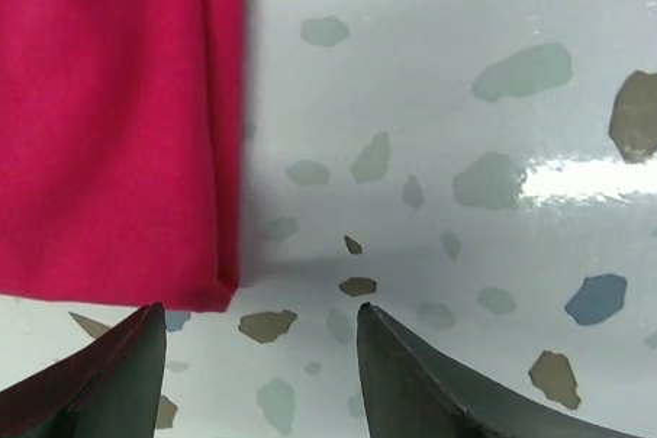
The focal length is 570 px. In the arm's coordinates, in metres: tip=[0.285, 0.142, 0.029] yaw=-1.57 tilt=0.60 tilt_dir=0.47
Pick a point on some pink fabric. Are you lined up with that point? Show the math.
Pink fabric: at (16, 64)
Where the gripper would land if it went straight down: (281, 288)
Offset right in the image ≈ -0.065 m
Offset up in the image ≈ 0.062 m
Image right, in the arm's axes = (cos(yaw), sin(yaw)) = (cos(-1.57), sin(-1.57)) = (0.001, -1.000)
Image up, in the arm's axes = (-sin(yaw), cos(yaw)) = (1.000, 0.001)
Move = offset right * image right + offset up * image up = -0.065 * (0.001, -1.000) + 0.062 * (1.000, 0.001) = (0.062, 0.065) m
Goal = tip + move = (0.285, 0.142) + (0.062, 0.065) = (0.347, 0.207) m
Length of the move = sqrt(0.062^2 + 0.065^2) = 0.090 m
Lined up (within 0.02 m)? 0.090 >= 0.02, so no
